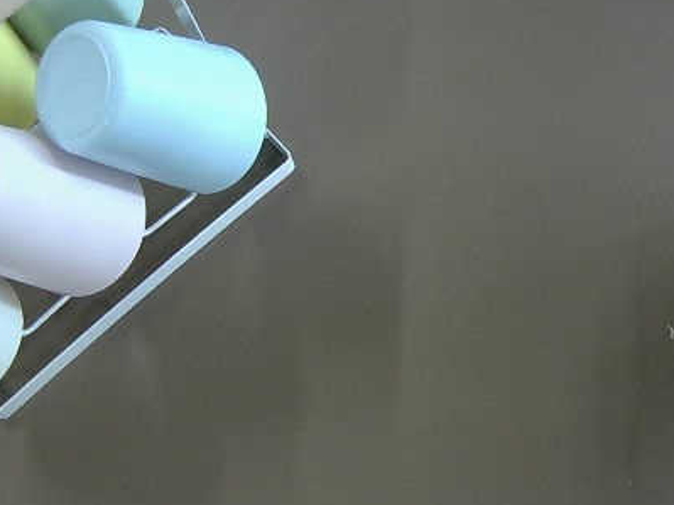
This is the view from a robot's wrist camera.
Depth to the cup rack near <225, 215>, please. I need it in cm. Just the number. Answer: 48.3
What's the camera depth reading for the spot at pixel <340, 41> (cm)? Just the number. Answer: 52.3
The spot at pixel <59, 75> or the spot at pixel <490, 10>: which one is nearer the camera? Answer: spot at pixel <59, 75>
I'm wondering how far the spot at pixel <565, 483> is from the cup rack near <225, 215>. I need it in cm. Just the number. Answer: 25.1
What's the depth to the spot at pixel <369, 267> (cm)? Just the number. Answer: 47.0
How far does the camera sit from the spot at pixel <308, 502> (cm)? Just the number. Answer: 43.0
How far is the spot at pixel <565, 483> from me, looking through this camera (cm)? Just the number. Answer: 41.6
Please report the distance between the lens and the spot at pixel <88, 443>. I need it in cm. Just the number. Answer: 45.6
